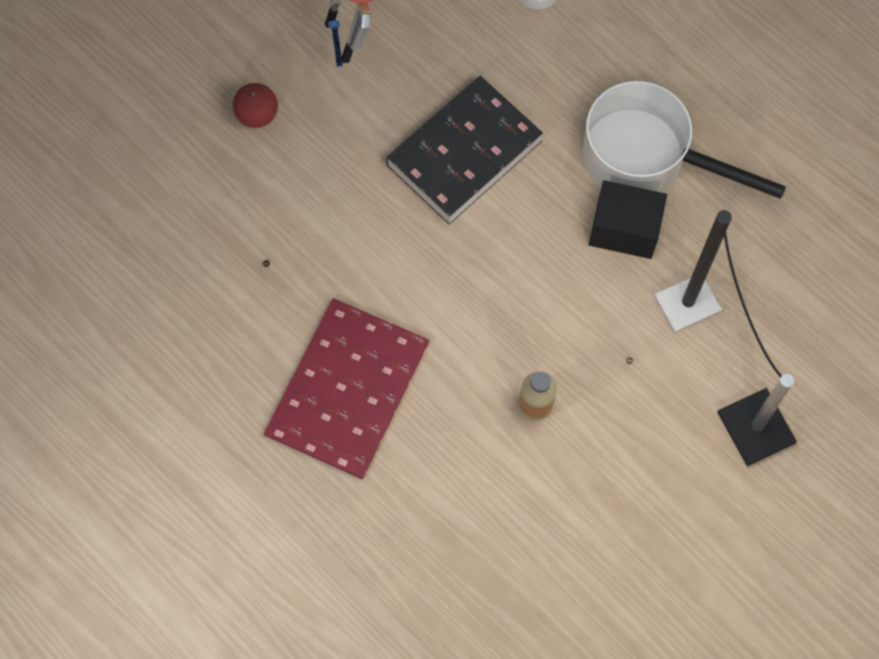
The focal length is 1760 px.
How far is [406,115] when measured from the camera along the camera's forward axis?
2.933 m

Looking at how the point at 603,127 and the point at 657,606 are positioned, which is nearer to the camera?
the point at 657,606

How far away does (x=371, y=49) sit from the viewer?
117.09 inches

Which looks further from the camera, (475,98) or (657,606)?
(475,98)

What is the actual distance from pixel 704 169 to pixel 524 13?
17.29 inches

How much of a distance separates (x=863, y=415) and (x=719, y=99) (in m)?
0.586

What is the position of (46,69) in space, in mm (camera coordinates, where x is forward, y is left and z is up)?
(2951, 659, 435)

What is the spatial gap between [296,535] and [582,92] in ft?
2.913

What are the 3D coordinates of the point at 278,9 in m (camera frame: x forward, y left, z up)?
(2.997, 0.274, 0.544)

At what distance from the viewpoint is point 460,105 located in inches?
114.31

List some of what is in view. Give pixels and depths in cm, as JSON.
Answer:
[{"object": "box", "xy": [627, 220], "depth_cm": 278.3}, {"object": "book", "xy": [464, 149], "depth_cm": 287.7}]

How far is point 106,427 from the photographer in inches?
108.04

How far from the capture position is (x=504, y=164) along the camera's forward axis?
9.414 feet

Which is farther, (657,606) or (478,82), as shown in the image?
(478,82)

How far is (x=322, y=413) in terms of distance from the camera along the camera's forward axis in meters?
2.747

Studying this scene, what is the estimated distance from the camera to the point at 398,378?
2.768 meters

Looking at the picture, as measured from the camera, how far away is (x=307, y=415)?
2745 mm

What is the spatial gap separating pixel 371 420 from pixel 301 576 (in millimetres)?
265
